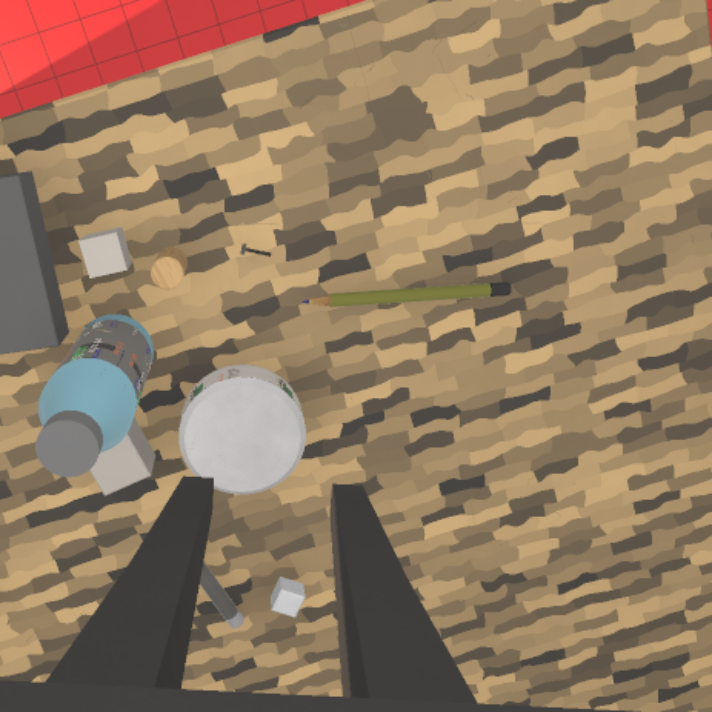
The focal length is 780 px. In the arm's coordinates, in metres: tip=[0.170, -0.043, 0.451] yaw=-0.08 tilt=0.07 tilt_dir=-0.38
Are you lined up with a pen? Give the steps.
Pen: at (412, 294)
Where the gripper would land: (246, 230)
Offset right in the picture ≈ 0.112 m
Offset up in the picture ≈ -0.036 m
Picture right, in the arm's axes = (cos(yaw), sin(yaw)) = (cos(-0.08), sin(-0.08)) = (0.997, -0.080)
Picture up, in the arm's axes = (-sin(yaw), cos(yaw)) = (0.080, 0.997)
Move = offset right × picture right + offset up × picture up = 0.112 × (0.997, -0.080) + (-0.036) × (0.080, 0.997) = (0.109, -0.045) m
Goal = tip + move = (0.170, -0.043) + (0.109, -0.045) = (0.279, -0.088) m
Distance to move = √(0.109² + (-0.045)²) = 0.118 m
Lined up (within 0.02 m)? 0.118 ≥ 0.02, so no
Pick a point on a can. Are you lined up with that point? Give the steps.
Can: at (242, 429)
Where the gripper would land: (246, 230)
Offset right in the picture ≈ 0.002 m
Offset up in the picture ≈ -0.125 m
Picture right, in the arm's axes = (cos(yaw), sin(yaw)) = (cos(-0.08), sin(-0.08)) = (0.997, -0.080)
Picture up, in the arm's axes = (-sin(yaw), cos(yaw)) = (0.080, 0.997)
Move = offset right × picture right + offset up × picture up = 0.002 × (0.997, -0.080) + (-0.125) × (0.080, 0.997) = (-0.008, -0.125) m
Goal = tip + move = (0.170, -0.043) + (-0.008, -0.125) = (0.162, -0.168) m
Distance to move = √((-0.008)² + (-0.125)²) = 0.125 m
Lined up (within 0.02 m)? 0.125 ≥ 0.02, so no
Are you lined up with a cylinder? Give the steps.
Cylinder: at (169, 268)
Where the gripper would land: (246, 230)
Offset right in the picture ≈ -0.047 m
Offset up in the picture ≈ -0.019 m
Picture right, in the arm's axes = (cos(yaw), sin(yaw)) = (cos(-0.08), sin(-0.08)) = (0.997, -0.080)
Picture up, in the arm's axes = (-sin(yaw), cos(yaw)) = (0.080, 0.997)
Move = offset right × picture right + offset up × picture up = -0.047 × (0.997, -0.080) + (-0.019) × (0.080, 0.997) = (-0.048, -0.015) m
Goal = tip + move = (0.170, -0.043) + (-0.048, -0.015) = (0.122, -0.058) m
Distance to move = √((-0.048)² + (-0.015)²) = 0.050 m
Lined up (within 0.02 m)? 0.050 ≥ 0.02, so no
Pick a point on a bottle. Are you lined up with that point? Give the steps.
Bottle: at (93, 394)
Where the gripper would land: (246, 230)
Offset right in the picture ≈ -0.078 m
Offset up in the picture ≈ -0.067 m
Picture right, in the arm's axes = (cos(yaw), sin(yaw)) = (cos(-0.08), sin(-0.08)) = (0.997, -0.080)
Picture up, in the arm's axes = (-sin(yaw), cos(yaw)) = (0.080, 0.997)
Move = offset right × picture right + offset up × picture up = -0.078 × (0.997, -0.080) + (-0.067) × (0.080, 0.997) = (-0.083, -0.061) m
Goal = tip + move = (0.170, -0.043) + (-0.083, -0.061) = (0.087, -0.104) m
Distance to move = √((-0.083)² + (-0.061)²) = 0.103 m
Lined up (within 0.02 m)? 0.103 ≥ 0.02, so no
